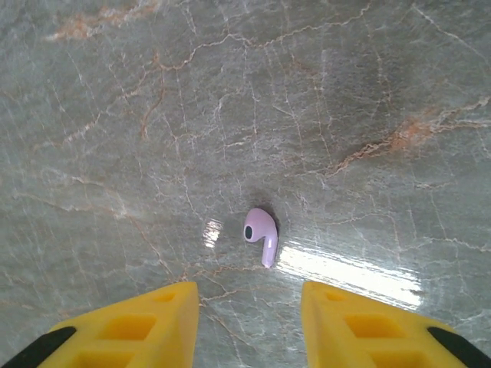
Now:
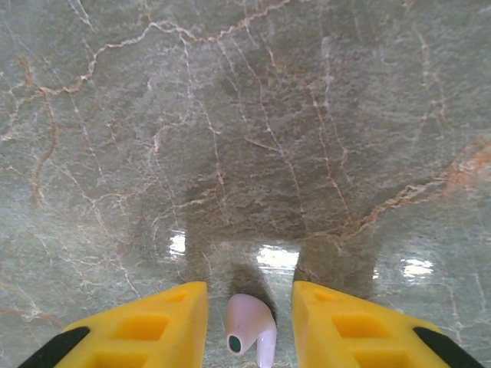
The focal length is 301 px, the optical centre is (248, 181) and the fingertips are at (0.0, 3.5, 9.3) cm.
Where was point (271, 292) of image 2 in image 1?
[277, 211]
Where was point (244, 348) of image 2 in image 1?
[255, 237]
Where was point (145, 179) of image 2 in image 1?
[210, 126]
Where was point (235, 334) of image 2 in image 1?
[249, 225]
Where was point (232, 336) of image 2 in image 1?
[248, 226]
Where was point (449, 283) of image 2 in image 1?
[393, 215]
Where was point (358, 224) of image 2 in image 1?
[336, 167]
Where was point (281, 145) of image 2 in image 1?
[293, 111]
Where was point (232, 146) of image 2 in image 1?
[265, 109]
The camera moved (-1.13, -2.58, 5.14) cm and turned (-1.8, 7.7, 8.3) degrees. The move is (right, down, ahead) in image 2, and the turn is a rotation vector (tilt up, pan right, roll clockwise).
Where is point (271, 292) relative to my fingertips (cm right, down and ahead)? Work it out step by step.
In image 1: (277, 211)
Lens distortion: small
With the camera's turn undone = (277, 211) rotated by (1.8, -7.7, -8.3) degrees = (240, 200)
Parallax in y = 200 - 292 = -92 px
Pixels from centre = 200 - 181 = 19 px
Depth = (focal length * move down - pixels from centre * move ahead) / parallax = (301 * (-2.58) - 19 * 5.14) / (-92) = (-776.58 - 97.66) / (-92) = -874.24 / (-92) = 9.5 cm
Right of the camera = (x - centre x) * depth / focal length = (271 - 248) * 9.5 / 301 = 0.7 cm
Down from the camera = (y - centre y) * depth / focal length = (292 - 181) * 9.5 / 301 = 3.5 cm
From the fingertips = (right, down, depth) - fingertips = (0.7, 3.5, 9.5) - (0.0, 3.5, 9.3) = (0.7, 0.0, 0.2) cm
Between the fingers? yes
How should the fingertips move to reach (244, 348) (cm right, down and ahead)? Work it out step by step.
In image 1: (255, 237)
Lens distortion: small
With the camera's turn undone = (255, 237) rotated by (1.8, -7.7, -8.3) degrees = (222, 229)
Parallax in y = 229 - 348 = -119 px
Pixels from centre = 229 - 181 = 48 px
Depth = (focal length * move down - pixels from centre * move ahead) / parallax = (301 * (-2.58) - 48 * 5.14) / (-119) = (-776.58 - 246.72) / (-119) = -1023.3 / (-119) = 8.6 cm
Right of the camera = (x - centre x) * depth / focal length = (244 - 248) * 8.6 / 301 = -0.1 cm
Down from the camera = (y - centre y) * depth / focal length = (348 - 181) * 8.6 / 301 = 4.8 cm
From the fingertips = (right, down, depth) - fingertips = (-0.1, 4.8, 8.6) - (0.0, 3.5, 9.3) = (-0.1, 1.3, -0.7) cm
Between the fingers? yes
